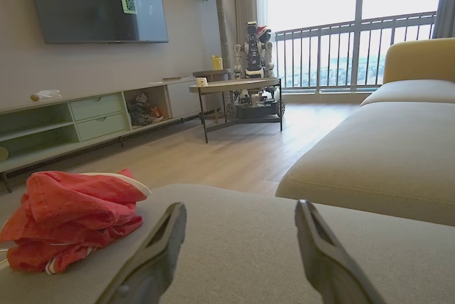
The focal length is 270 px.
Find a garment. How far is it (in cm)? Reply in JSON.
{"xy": [74, 214], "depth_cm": 34.0}
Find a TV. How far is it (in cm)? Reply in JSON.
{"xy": [99, 5], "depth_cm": 222.4}
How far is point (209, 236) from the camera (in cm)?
39.9
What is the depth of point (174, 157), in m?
2.087
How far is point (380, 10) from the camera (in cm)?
321.9
